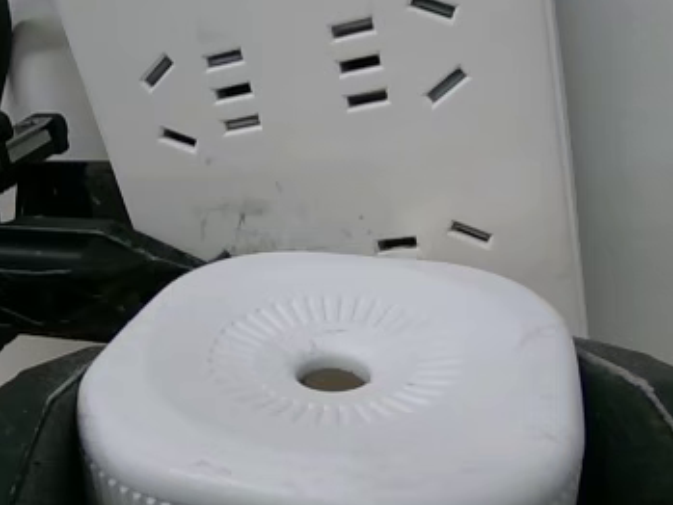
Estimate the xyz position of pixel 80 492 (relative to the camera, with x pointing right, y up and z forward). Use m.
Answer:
(-0.029, -0.027, 0.081)

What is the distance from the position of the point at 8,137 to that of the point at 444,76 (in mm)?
129

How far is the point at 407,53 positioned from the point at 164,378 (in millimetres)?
69

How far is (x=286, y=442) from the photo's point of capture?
0.244 feet

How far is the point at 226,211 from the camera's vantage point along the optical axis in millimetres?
148

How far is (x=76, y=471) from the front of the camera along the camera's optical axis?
0.263 ft

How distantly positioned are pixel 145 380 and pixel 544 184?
76 millimetres

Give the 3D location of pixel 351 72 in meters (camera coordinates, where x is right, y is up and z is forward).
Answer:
(0.002, 0.030, 0.129)

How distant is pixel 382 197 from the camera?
0.137 metres

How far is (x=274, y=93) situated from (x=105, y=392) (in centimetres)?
7.0

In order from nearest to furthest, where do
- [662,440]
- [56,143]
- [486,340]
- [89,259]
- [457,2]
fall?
1. [662,440]
2. [486,340]
3. [457,2]
4. [89,259]
5. [56,143]

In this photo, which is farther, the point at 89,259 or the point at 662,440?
the point at 89,259

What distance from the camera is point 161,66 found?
0.460 ft

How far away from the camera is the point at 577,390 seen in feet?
0.279

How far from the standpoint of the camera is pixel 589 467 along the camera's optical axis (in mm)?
90

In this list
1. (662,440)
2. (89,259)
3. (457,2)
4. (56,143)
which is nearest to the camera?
(662,440)

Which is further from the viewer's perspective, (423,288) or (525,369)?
(423,288)

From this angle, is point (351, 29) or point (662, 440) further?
point (351, 29)

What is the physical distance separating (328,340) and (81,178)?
0.410 feet

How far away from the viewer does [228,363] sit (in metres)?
0.091

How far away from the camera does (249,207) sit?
14.6 centimetres

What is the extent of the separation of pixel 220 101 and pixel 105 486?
82 millimetres

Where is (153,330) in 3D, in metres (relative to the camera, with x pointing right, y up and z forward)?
(-0.024, -0.010, 0.098)
